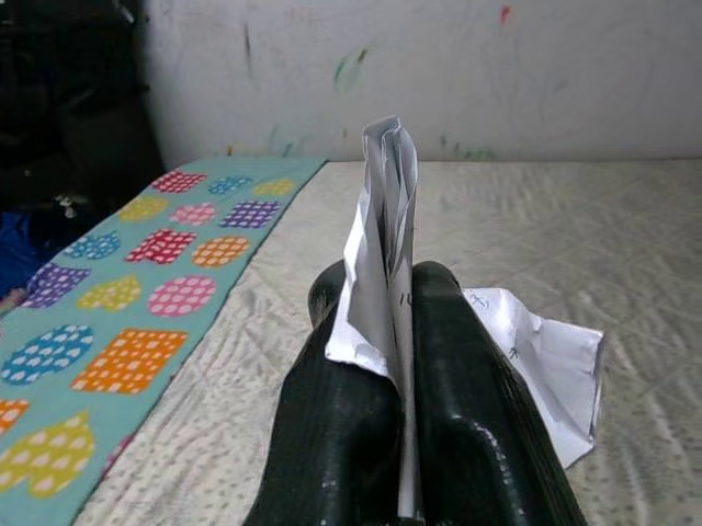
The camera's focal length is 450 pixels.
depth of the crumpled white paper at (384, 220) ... 8.7 cm
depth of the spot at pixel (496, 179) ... 118.9 cm
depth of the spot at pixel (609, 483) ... 48.3 cm
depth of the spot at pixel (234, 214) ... 112.8 cm
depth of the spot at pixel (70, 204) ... 130.8 cm
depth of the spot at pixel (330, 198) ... 116.9 cm
